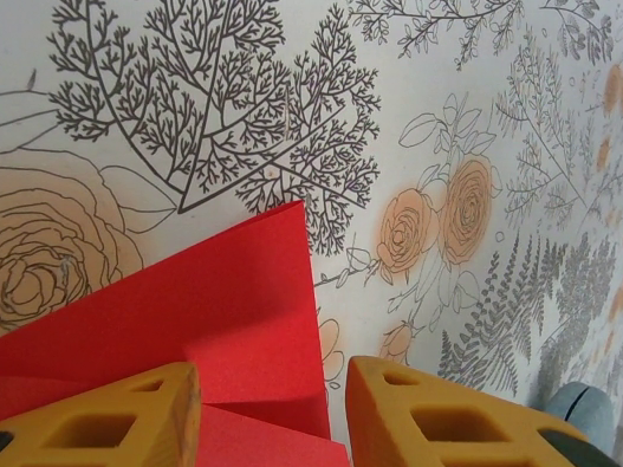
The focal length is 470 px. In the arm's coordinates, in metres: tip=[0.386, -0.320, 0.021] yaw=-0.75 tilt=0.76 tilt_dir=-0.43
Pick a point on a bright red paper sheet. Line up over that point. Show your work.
Bright red paper sheet: pixel (226, 305)
Going straight down, the gripper lands at: (241, 362)
Error right in the image ≈ -0.004 m
Error up in the image ≈ 0.014 m
Image right, in the arm's axes = (cos(yaw), sin(yaw)) = (cos(-0.75), sin(-0.75)) = (0.732, -0.682)
Image up, in the arm's axes = (-sin(yaw), cos(yaw)) = (0.682, 0.732)
Move = error right × image right + error up × image up = -0.004 × (0.732, -0.682) + 0.014 × (0.682, 0.732) = (0.007, 0.013) m
New position = tip + move = (0.386, -0.320) + (0.007, 0.013) = (0.393, -0.307) m
Distance to move = √(0.007² + 0.013²) = 0.015 m
Lined up before the move (within 0.02 m)? 0.015 < 0.02, so yes
